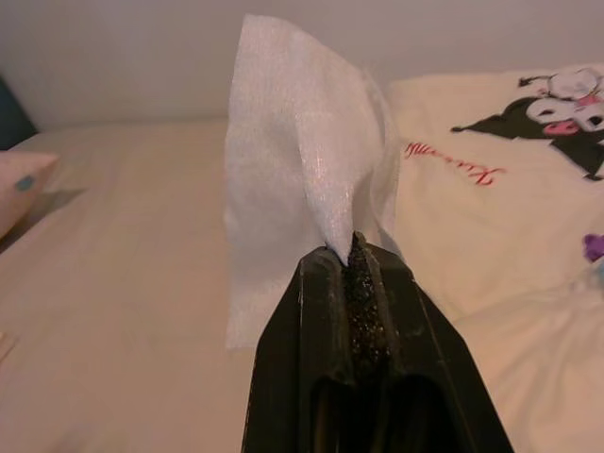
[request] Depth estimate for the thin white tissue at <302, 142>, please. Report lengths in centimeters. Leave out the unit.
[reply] 10.4
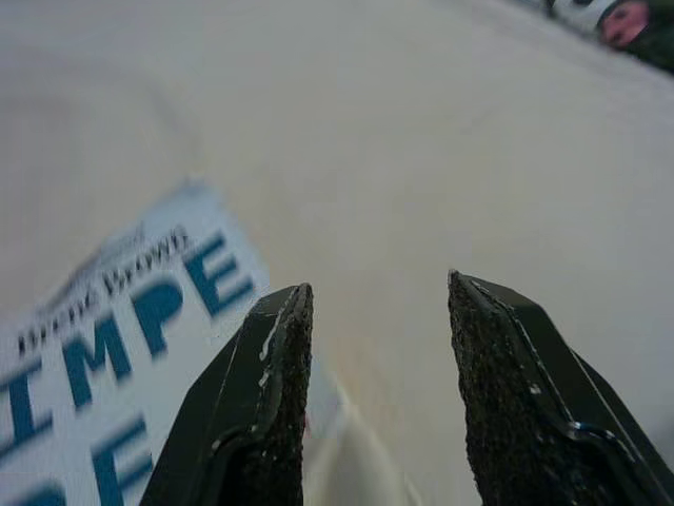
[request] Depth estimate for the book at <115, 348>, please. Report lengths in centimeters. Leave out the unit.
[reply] 18.0
